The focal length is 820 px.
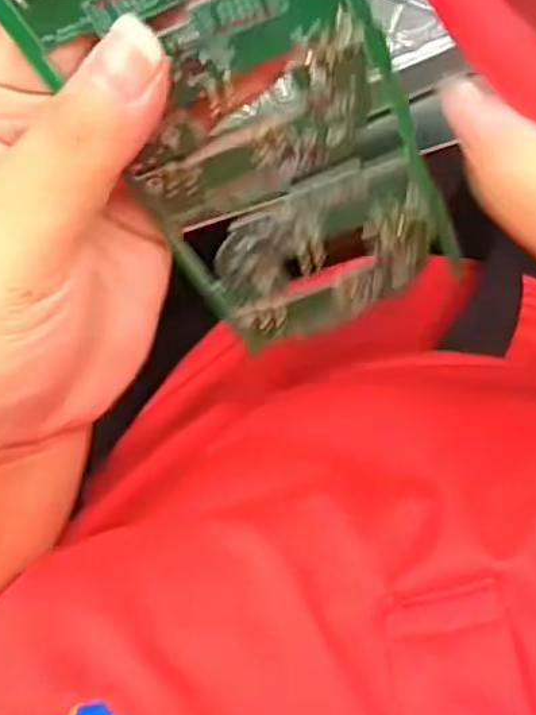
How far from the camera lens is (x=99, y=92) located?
0.524 ft

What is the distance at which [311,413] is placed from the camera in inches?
11.90

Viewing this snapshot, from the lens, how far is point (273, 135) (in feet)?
0.618

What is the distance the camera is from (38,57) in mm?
162

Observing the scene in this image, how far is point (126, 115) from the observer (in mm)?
162

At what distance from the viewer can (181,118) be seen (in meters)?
0.182

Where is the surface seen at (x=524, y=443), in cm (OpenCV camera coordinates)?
(7.5, 2.3, 24.1)

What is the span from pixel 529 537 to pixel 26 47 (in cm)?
16.3

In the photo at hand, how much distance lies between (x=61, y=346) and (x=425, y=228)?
103 mm

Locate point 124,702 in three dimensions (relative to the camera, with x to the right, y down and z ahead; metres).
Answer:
(-0.032, 0.076, 0.204)

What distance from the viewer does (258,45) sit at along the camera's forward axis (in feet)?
0.557

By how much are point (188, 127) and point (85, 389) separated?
0.234 ft

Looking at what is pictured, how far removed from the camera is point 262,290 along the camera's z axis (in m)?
0.232

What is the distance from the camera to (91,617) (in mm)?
224

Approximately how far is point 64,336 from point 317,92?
0.260 ft

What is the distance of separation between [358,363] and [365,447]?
84 mm

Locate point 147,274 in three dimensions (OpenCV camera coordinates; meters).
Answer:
(-0.031, -0.023, 0.214)
